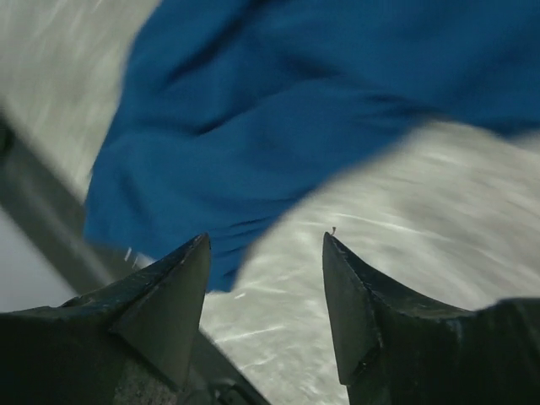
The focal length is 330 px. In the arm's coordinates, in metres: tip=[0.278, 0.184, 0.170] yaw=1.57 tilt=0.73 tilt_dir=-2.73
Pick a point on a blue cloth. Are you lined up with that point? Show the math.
Blue cloth: at (254, 99)
Where the gripper would land if it went straight down: (333, 185)
Gap right in the picture ≈ -0.063 m
Gap up in the picture ≈ 0.073 m
Picture right, in the arm's axes = (cos(yaw), sin(yaw)) = (cos(1.57), sin(1.57)) = (0.001, 1.000)
Picture up, in the arm's axes = (-sin(yaw), cos(yaw)) = (-1.000, 0.001)
Move = gap right × picture right + gap up × picture up = -0.063 × (0.001, 1.000) + 0.073 × (-1.000, 0.001) = (-0.073, -0.063) m
Target = tip + move = (0.278, 0.184) + (-0.073, -0.063) = (0.205, 0.121) m
Length of the move = √((-0.073)² + (-0.063)²) = 0.096 m
Lined up (within 0.02 m)? 0.096 ≥ 0.02, so no
